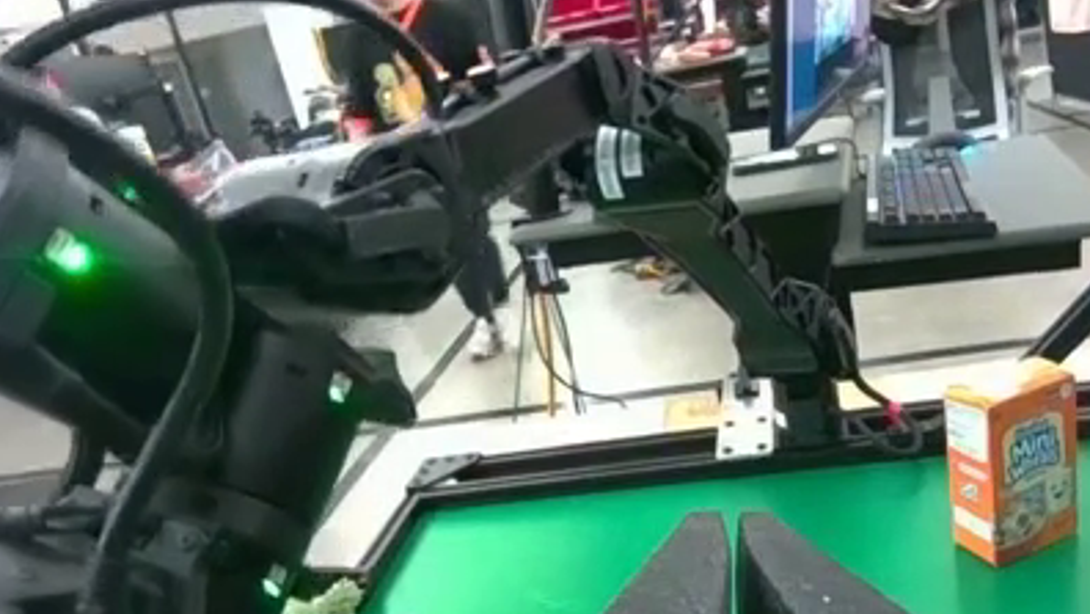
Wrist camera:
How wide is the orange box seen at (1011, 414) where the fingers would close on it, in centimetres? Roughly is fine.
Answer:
Something like 8 centimetres.
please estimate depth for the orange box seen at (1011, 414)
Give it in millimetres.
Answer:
566 millimetres or so.
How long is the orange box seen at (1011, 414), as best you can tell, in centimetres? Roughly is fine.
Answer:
around 13 centimetres
